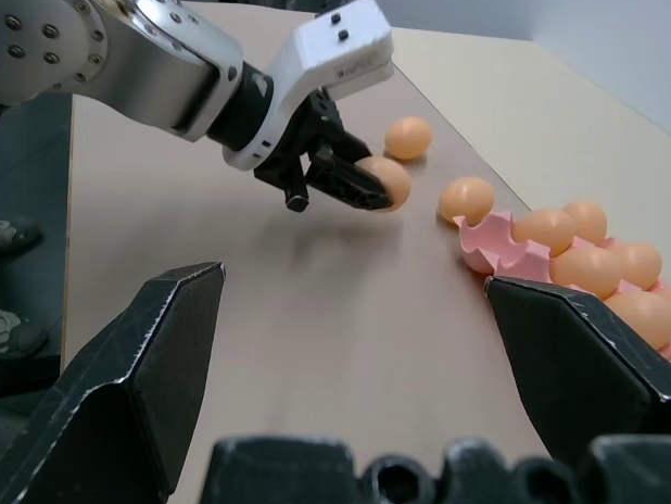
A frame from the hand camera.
From the camera's point of view, is the point at (566, 313) or the egg seen at (385, 184) farther away?
egg seen at (385, 184)

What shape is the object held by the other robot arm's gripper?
It is a rounded oval, like an egg.

closest to cam between the point at (427, 214) and the point at (266, 294)?
point at (266, 294)

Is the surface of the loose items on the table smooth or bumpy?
Smooth

nearer the camera? the point at (379, 134) or the point at (375, 347)
point at (375, 347)

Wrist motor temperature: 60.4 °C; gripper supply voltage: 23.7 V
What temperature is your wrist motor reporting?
60.4 °C

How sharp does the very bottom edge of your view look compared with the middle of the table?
Blurrier, out of focus

From the camera, how far is the point at (288, 12), in mm? Number only.
628

